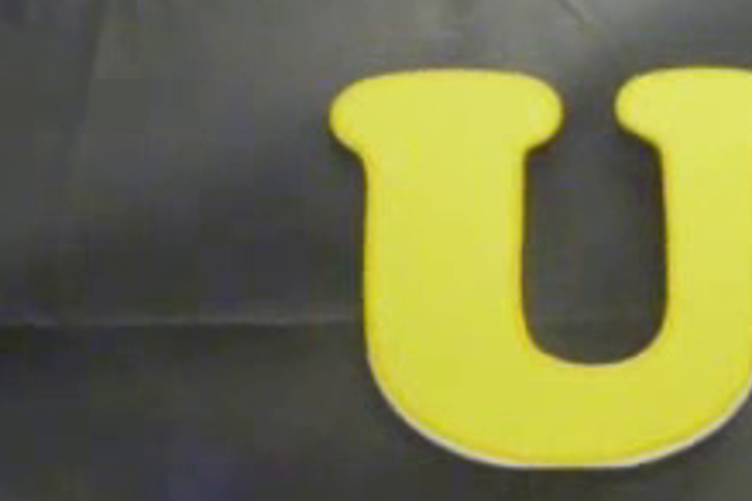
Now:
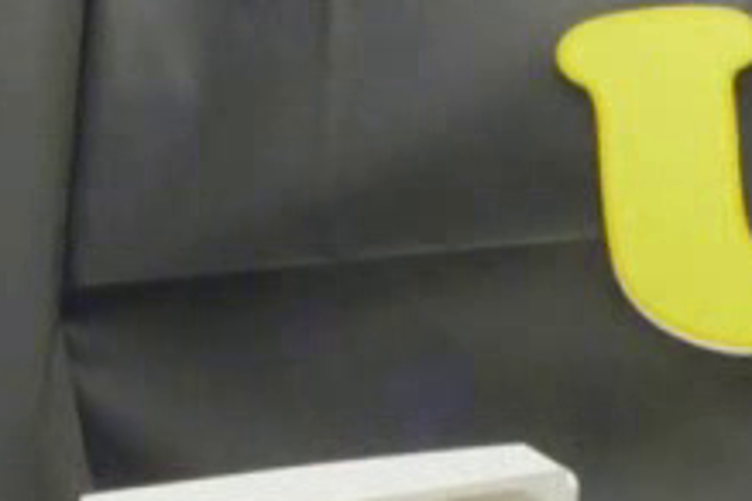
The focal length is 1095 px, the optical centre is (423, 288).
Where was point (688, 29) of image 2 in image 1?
[481, 97]
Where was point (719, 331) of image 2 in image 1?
[483, 437]
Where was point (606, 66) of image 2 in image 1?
[384, 132]
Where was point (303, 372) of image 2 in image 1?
[16, 443]
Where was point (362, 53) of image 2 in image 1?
[123, 95]
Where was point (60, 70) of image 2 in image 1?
out of view
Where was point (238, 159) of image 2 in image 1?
out of view
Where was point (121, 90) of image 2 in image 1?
out of view
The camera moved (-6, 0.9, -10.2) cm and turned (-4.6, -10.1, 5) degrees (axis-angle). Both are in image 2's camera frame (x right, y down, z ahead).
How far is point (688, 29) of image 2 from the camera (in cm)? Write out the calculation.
In image 1: (481, 97)
Lens distortion: too large to triangulate
Depth by eye ≈ 92.6 cm
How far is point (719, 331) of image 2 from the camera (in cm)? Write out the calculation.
In image 1: (483, 437)
Lens distortion: too large to triangulate
Depth by eye ≈ 89.1 cm
